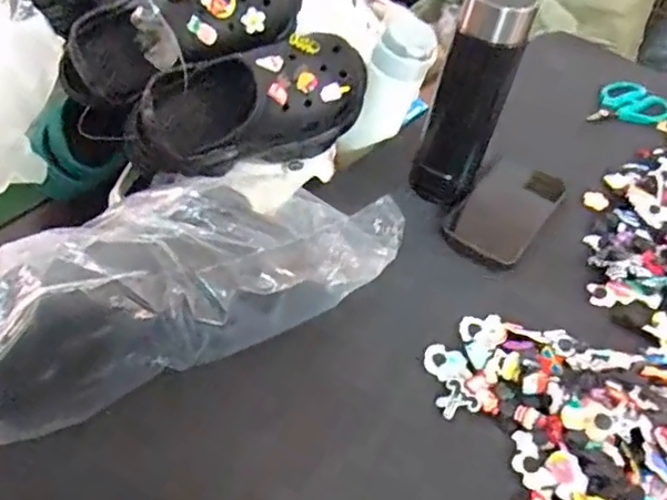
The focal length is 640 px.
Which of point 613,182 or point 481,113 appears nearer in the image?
point 481,113

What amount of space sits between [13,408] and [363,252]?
267 mm

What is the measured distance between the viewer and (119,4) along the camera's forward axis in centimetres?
60.3

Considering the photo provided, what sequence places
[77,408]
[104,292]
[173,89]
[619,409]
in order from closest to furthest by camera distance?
[104,292] → [77,408] → [619,409] → [173,89]

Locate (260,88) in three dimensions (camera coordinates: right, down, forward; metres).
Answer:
(-0.069, -0.151, 0.591)

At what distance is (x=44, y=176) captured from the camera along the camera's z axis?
63.4cm

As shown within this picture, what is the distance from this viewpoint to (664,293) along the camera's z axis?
1.941ft

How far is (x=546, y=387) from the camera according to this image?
1.641ft

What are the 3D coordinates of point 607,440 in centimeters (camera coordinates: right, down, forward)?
(20.0, 13.9, 47.7)

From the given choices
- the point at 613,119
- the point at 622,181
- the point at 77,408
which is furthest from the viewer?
the point at 613,119

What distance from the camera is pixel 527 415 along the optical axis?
0.485 metres

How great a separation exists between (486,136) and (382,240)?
178 mm

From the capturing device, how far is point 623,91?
844 millimetres

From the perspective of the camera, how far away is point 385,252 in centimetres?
51.4

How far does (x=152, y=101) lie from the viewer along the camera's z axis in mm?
580

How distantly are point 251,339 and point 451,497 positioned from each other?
0.579 feet

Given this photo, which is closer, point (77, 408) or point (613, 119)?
point (77, 408)

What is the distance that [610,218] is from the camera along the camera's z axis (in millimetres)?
666

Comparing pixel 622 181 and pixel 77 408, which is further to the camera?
pixel 622 181

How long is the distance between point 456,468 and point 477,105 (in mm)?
327

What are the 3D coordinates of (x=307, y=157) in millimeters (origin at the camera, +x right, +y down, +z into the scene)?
(-28, -97, 669)

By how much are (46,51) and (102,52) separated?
0.065 metres

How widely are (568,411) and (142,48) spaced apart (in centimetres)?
50.4
